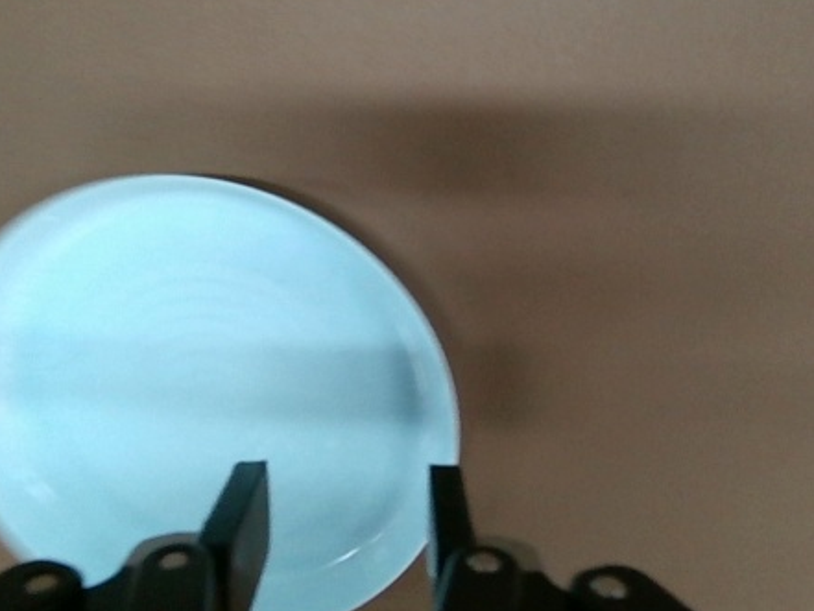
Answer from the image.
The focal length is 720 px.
Query: What's the distance from the claw tips to the plate @ (200, 397)?
Result: Approx. 12.1cm
